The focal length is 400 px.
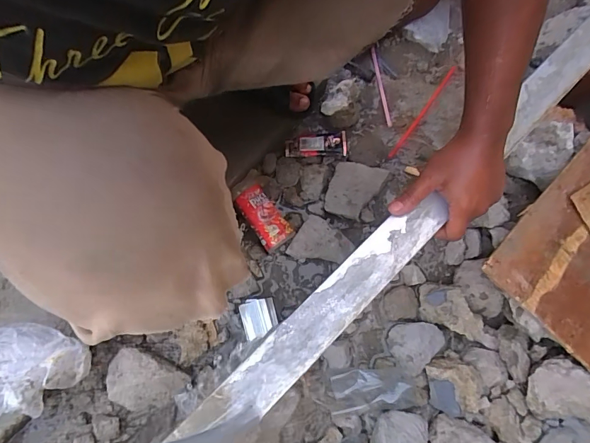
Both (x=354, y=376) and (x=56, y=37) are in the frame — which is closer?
(x=56, y=37)

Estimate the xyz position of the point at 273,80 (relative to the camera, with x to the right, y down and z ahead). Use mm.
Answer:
(-24, -157, 444)

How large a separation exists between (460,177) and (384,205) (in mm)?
274

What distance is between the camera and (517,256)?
0.604 meters

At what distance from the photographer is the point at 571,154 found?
69.0 cm

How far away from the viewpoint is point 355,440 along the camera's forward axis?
623 millimetres

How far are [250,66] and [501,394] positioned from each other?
61.9 centimetres

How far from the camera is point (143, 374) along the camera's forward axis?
0.579m

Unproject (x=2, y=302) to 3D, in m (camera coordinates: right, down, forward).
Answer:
(-0.422, 0.117, 0.574)

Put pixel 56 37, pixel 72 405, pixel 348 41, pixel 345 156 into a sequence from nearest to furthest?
pixel 56 37 < pixel 348 41 < pixel 72 405 < pixel 345 156

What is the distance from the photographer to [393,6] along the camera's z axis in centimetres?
36.0

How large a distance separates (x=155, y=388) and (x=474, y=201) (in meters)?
0.497

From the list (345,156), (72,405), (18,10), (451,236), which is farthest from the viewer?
(345,156)

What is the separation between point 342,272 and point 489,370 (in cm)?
37.7

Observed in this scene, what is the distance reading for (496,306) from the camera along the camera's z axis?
2.147 ft

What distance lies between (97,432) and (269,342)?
13.97 inches

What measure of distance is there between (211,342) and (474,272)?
447mm

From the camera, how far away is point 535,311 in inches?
23.33

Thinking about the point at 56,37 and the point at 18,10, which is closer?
the point at 18,10

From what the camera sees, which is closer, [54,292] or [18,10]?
[18,10]

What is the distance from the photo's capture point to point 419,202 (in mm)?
452

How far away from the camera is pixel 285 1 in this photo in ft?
1.186

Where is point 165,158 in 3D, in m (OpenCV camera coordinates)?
(-0.078, -0.038, 0.241)
